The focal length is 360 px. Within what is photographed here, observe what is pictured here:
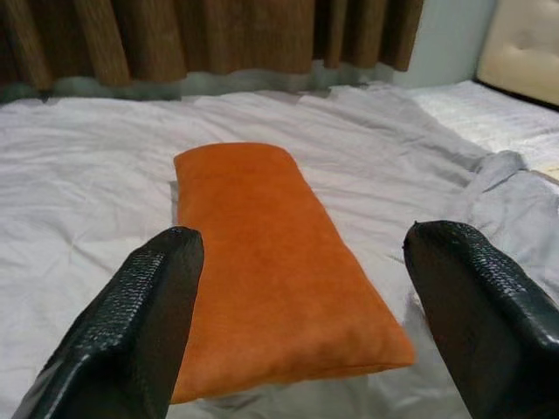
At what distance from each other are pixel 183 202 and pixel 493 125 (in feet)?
3.199

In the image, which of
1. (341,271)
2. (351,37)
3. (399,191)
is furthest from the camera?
(351,37)

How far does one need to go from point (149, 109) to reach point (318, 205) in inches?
27.51

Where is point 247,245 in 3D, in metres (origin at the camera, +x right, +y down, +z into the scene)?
(-0.038, 0.041, 0.397)

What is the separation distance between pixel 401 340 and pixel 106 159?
686mm

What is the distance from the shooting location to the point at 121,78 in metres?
0.948

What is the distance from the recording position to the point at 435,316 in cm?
8.8

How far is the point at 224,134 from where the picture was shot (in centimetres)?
89.3

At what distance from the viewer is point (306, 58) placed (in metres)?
1.017

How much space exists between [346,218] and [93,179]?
0.491 metres

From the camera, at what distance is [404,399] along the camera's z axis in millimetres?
420

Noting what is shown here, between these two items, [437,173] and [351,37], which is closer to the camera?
[437,173]

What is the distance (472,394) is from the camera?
7.2 cm

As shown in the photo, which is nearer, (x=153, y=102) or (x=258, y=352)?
(x=258, y=352)

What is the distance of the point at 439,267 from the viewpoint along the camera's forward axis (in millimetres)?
83

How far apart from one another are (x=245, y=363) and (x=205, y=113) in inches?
32.34

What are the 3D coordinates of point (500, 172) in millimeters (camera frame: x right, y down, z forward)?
(414, -70, 658)

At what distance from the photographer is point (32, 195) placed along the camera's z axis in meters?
0.629

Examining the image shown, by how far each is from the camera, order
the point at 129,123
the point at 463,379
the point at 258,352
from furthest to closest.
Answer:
the point at 129,123 > the point at 258,352 > the point at 463,379

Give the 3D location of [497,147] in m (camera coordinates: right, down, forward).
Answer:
(0.570, -0.165, 0.920)

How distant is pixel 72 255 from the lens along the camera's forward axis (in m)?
0.508

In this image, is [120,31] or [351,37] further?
[351,37]

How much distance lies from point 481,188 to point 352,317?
43.8cm
